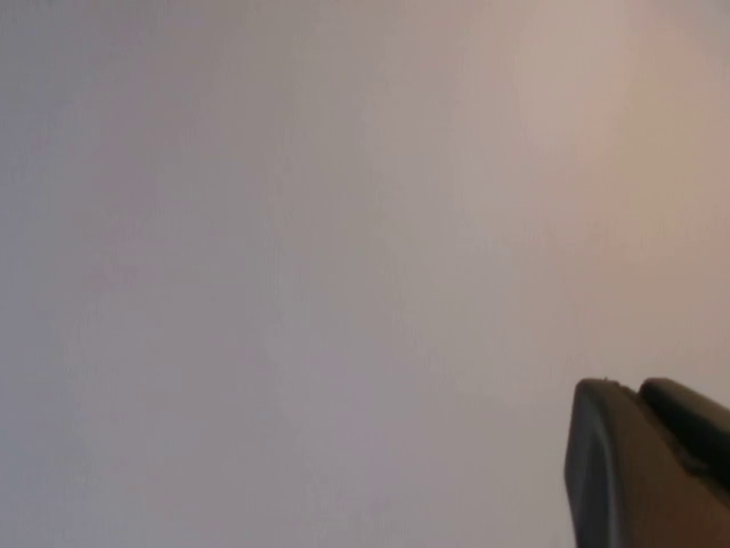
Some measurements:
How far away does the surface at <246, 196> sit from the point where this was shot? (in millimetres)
The surface at <246, 196> appears at a camera distance of 531 millimetres.
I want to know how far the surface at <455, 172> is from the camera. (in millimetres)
From the lens, the surface at <455, 172> is about 557 millimetres away.
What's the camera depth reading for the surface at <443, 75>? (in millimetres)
In this image, the depth of the surface at <443, 75> is roughly 558 millimetres.
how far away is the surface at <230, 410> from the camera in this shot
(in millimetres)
The depth of the surface at <230, 410> is 524 millimetres.
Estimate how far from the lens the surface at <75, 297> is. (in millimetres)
The surface at <75, 297> sits 511 millimetres from the camera.
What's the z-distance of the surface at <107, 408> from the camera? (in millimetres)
The surface at <107, 408> lies at roughly 511 millimetres from the camera.
